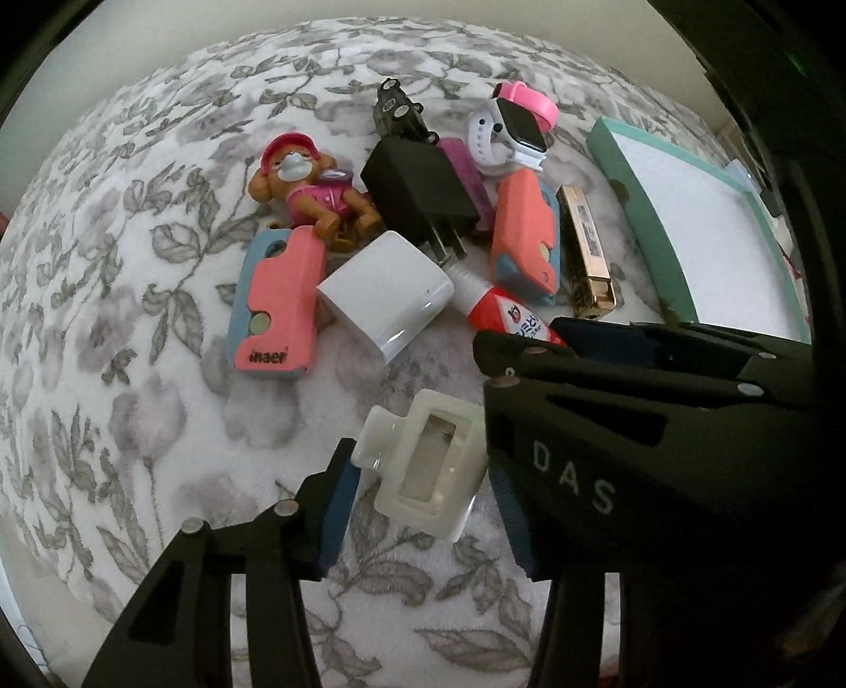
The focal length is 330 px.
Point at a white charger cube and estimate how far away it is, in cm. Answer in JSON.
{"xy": [389, 290], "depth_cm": 12.7}
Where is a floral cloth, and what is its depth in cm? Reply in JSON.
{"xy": [189, 452], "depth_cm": 12.7}
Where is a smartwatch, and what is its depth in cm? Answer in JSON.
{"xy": [503, 135], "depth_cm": 13.7}
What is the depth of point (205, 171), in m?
0.17
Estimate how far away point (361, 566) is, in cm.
12.4
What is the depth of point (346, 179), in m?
0.14
